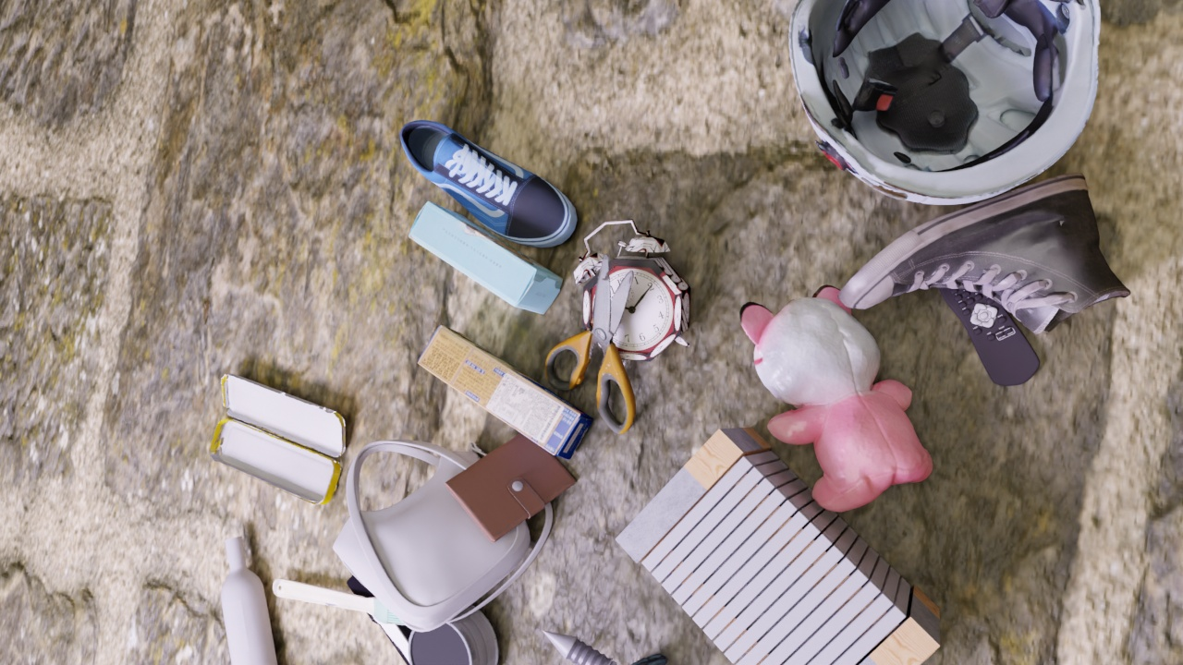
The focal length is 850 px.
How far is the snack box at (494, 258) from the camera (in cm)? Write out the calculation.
Edges: (417, 214), (553, 302)
Actual size parallel to the image plane ≈ 18.8 cm
Size in the image = √((553 - 417)² + (302 - 214)²) = 162 px
Distance = focal length · actual size / size in the image = 850 · 18.8 / 162 = 98.6 cm
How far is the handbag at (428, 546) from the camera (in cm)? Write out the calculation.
Edges: (357, 453), (510, 584)
Actual size parallel to the image plane ≈ 22.8 cm
Size in the image = √((510 - 357)² + (584 - 453)²) = 201 px
Distance = focal length · actual size / size in the image = 850 · 22.8 / 201 = 96.4 cm
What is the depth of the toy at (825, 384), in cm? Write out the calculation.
Edges: (806, 297), (867, 504)
Actual size parallel to the image plane ≈ 20.5 cm
Size in the image = √((867 - 806)² + (504 - 297)²) = 216 px
Distance = focal length · actual size / size in the image = 850 · 20.5 / 216 = 80.7 cm
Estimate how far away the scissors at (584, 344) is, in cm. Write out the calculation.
Edges: (606, 254), (610, 428)
Actual size parallel to the image plane ≈ 18.2 cm
Size in the image = √((610 - 606)² + (428 - 254)²) = 174 px
Distance = focal length · actual size / size in the image = 850 · 18.2 / 174 = 88.9 cm
